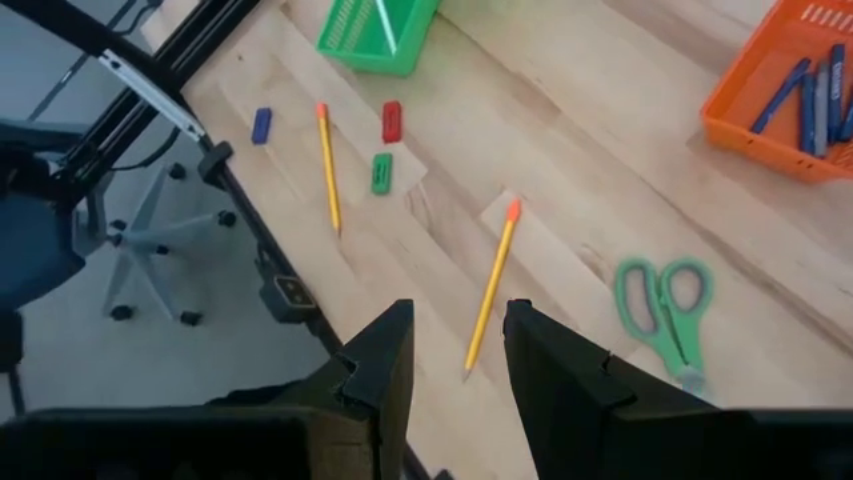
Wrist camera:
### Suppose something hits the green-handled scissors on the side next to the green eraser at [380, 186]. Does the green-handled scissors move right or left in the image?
right

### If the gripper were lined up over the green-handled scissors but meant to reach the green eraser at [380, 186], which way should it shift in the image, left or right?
left

